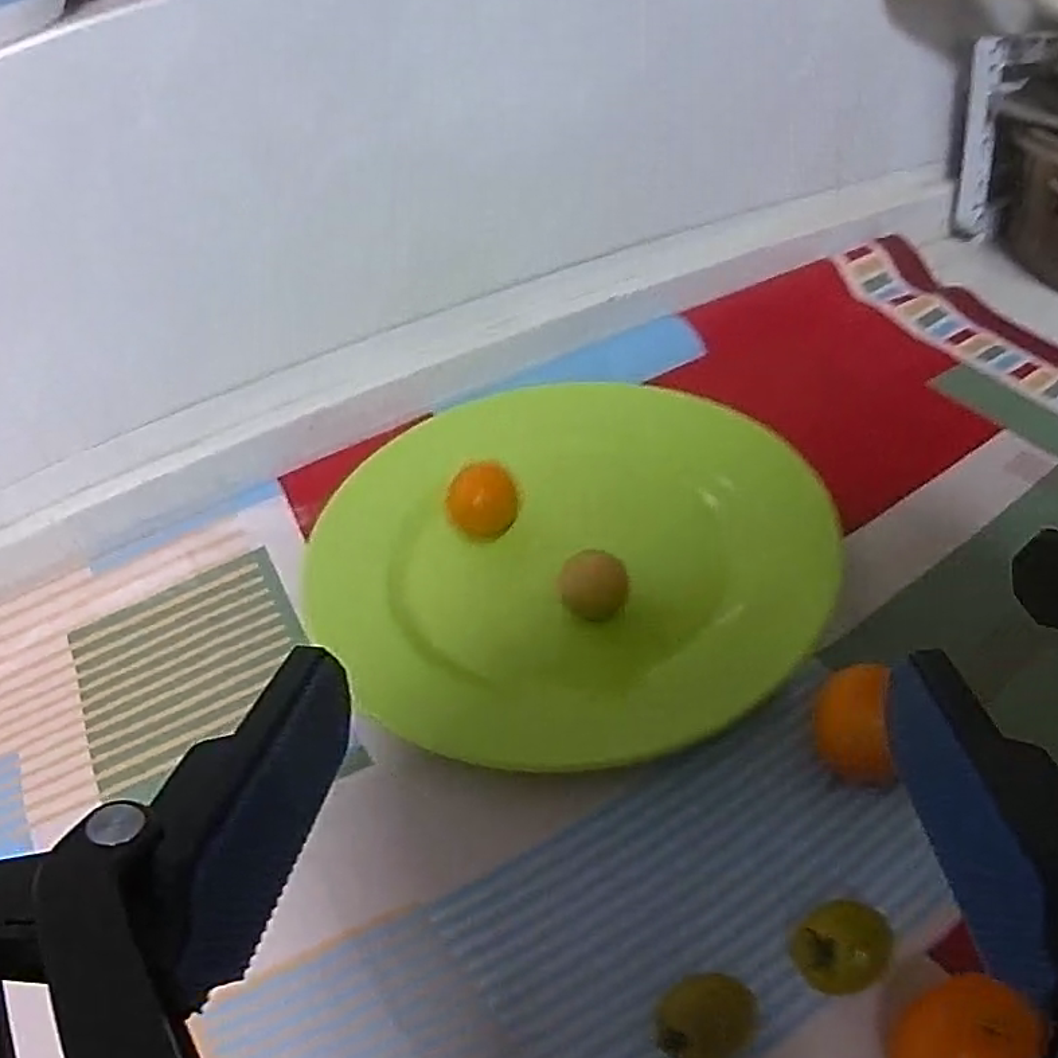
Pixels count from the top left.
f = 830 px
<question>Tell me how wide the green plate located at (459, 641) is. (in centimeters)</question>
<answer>about 21.1cm</answer>
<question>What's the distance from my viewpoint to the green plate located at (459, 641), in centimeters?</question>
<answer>about 30.3cm</answer>
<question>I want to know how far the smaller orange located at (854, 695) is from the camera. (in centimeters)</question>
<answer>about 24.3cm</answer>
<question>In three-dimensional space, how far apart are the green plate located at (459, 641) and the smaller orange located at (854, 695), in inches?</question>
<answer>about 5.8in</answer>
